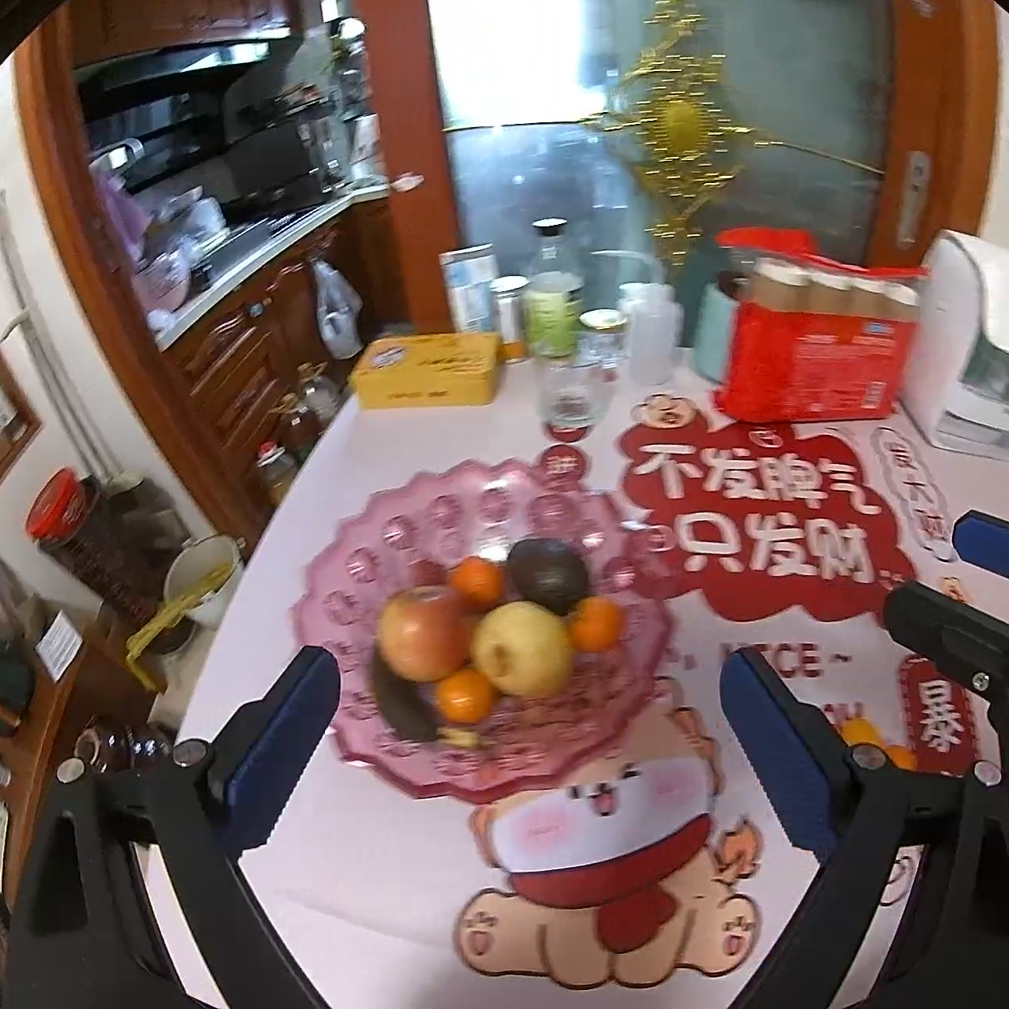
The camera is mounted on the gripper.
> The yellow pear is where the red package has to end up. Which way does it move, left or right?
left
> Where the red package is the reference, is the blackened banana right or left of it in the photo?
left
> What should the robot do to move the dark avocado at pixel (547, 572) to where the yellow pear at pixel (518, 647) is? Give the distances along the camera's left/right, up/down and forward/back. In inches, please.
0.8 to the left, then 1.8 down, then 1.5 back
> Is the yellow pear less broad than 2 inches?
No
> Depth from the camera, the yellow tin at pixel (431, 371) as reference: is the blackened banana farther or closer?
closer
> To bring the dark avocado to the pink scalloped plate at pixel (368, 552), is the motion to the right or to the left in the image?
left
